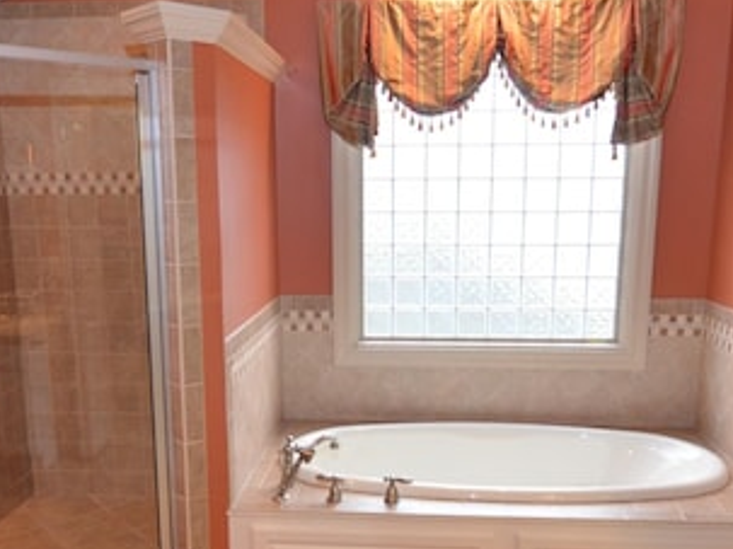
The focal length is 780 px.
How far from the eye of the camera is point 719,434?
3.43 meters

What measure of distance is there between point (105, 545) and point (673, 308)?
2.78 m

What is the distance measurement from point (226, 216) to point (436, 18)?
1.37 m

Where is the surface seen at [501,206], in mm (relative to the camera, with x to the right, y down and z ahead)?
(642, -312, 3751)

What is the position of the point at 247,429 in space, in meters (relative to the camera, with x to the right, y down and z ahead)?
(-0.49, 0.64, 3.12)

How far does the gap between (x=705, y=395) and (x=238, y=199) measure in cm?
232

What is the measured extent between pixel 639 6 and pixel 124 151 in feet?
7.29

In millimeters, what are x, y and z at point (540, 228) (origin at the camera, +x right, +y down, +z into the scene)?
(827, -209, 3747)

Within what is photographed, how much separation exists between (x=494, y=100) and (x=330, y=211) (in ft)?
2.99

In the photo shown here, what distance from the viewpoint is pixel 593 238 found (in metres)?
3.73

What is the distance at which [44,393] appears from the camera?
3620mm

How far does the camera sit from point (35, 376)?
3.59 m

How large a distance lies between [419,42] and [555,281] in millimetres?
1276

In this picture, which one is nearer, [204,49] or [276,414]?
[204,49]

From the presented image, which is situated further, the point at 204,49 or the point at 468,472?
the point at 468,472

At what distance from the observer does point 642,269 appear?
3648 mm

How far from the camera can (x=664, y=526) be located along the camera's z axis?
2715 millimetres

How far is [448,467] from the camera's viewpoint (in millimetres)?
3577

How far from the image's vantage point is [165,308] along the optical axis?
2.63m

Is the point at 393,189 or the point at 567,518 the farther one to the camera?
the point at 393,189

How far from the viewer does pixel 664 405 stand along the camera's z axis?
3.71 metres
